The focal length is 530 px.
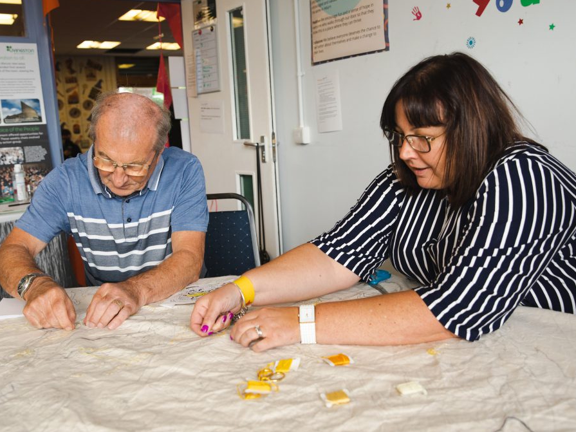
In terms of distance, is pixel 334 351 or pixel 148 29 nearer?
pixel 334 351

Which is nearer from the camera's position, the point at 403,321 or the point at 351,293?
the point at 403,321

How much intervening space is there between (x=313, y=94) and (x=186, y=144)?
158 cm

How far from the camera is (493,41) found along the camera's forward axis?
248cm

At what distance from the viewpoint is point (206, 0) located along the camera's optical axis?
408 centimetres

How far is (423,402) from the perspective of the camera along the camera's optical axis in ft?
2.83

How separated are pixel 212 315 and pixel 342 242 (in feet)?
1.53

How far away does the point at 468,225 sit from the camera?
1.19 meters

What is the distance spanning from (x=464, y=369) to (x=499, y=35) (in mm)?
1959

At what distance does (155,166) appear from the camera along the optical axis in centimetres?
187

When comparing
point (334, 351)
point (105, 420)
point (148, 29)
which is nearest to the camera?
point (105, 420)

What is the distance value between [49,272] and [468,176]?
2512mm

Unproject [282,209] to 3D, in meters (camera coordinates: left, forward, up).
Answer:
(0.04, 3.96, 0.05)

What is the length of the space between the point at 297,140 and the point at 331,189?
17.0 inches

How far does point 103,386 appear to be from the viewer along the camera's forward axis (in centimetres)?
98

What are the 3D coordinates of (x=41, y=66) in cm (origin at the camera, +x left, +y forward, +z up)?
(174, 375, 105)

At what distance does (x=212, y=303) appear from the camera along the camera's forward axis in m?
1.27

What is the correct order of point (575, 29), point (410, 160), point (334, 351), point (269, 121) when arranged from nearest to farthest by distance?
1. point (334, 351)
2. point (410, 160)
3. point (575, 29)
4. point (269, 121)

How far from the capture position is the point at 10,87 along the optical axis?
144 inches

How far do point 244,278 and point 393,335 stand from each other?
451mm

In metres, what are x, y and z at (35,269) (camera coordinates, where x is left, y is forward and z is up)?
(0.76, 1.60, -0.16)

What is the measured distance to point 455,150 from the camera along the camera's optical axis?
122 centimetres

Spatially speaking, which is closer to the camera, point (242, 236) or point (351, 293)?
point (351, 293)
